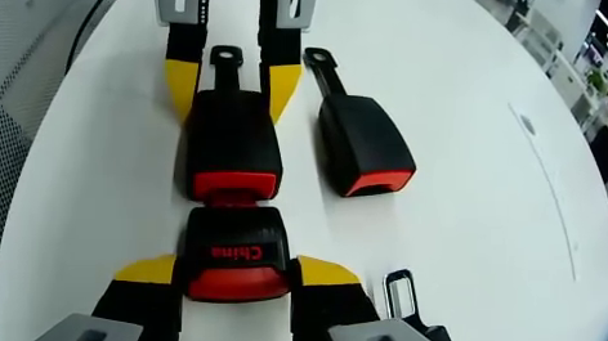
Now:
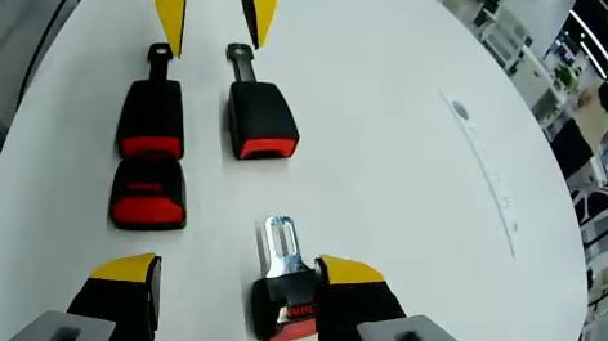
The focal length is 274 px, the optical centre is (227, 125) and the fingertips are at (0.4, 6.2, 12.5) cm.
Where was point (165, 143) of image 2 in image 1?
[256, 180]
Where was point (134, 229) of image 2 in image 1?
[220, 302]
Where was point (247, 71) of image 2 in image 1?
[333, 82]
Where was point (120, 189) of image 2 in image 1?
[199, 254]
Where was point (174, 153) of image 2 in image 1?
[265, 192]
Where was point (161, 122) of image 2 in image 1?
[246, 151]
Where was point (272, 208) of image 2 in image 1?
[385, 258]
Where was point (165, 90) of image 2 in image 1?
[242, 106]
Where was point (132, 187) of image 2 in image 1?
[217, 252]
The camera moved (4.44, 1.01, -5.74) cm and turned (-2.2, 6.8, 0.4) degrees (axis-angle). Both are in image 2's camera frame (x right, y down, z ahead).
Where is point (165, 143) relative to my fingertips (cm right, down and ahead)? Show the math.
Match in image 1: (256, 180)
Lens distortion: small
Corrected for the turn = (256, 180) rotated by (2.2, -6.8, -0.4) degrees = (224, 169)
Parallax in x = 224 - 165 = 59 px
Pixels from centre = 224 - 227 = -3 px
Depth = (focal length * move right - pixels from centre * move ahead) / parallax = (274 * 4.44 - (-3) * (-5.74)) / 59 = (1216.56 - 17.22) / 59 = 1199.34 / 59 = 20.3 cm
Right of the camera = (x - centre x) * depth / focal length = (165 - 227) * 20.3 / 274 = -4.6 cm
Down from the camera = (y - centre y) * depth / focal length = (143 - 125) * 20.3 / 274 = 1.3 cm
From the fingertips = (right, down, depth) - fingertips = (-4.6, 1.3, 20.3) - (0.4, 6.2, 12.5) = (-5.0, -4.9, 7.8) cm
Would the fingertips close on that exact spot? no
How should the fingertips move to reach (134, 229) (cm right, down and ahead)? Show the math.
Match in image 1: (220, 302)
Lens distortion: too large to triangulate
Depth by eye ≈ 17.3 cm
Right of the camera ≈ -6.5 cm
Down from the camera ≈ 7.3 cm
From the fingertips = (right, down, depth) - fingertips = (-6.5, 7.3, 17.3) - (0.4, 6.2, 12.5) = (-6.9, 1.1, 4.8) cm
Would the fingertips close on that exact spot? no
